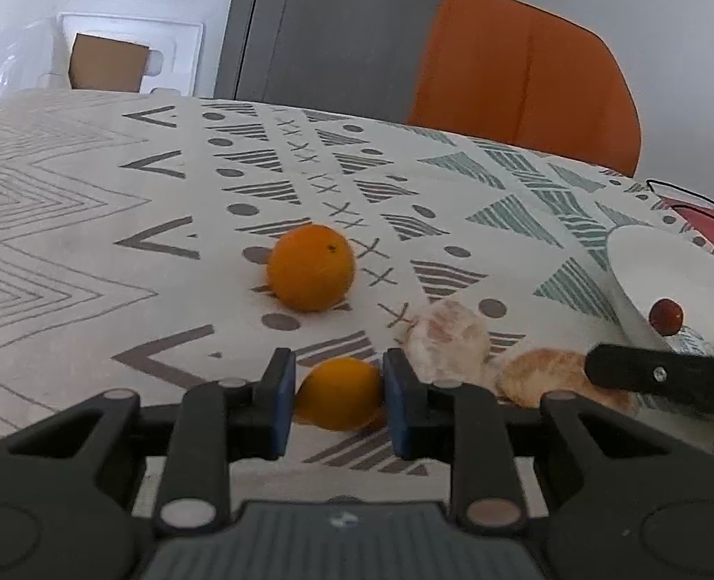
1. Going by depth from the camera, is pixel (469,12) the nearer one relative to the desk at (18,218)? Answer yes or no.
No
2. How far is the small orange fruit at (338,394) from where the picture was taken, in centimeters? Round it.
14
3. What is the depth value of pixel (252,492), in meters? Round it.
0.17
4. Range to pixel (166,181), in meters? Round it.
0.30
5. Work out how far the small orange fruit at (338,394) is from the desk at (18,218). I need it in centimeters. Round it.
21
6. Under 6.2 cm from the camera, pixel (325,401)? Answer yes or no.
No
